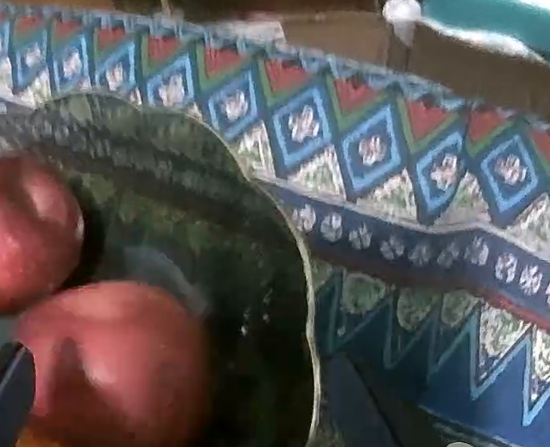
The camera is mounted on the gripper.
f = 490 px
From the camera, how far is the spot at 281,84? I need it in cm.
23.8 cm
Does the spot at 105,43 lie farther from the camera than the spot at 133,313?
yes
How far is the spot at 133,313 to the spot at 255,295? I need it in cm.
6.0 cm
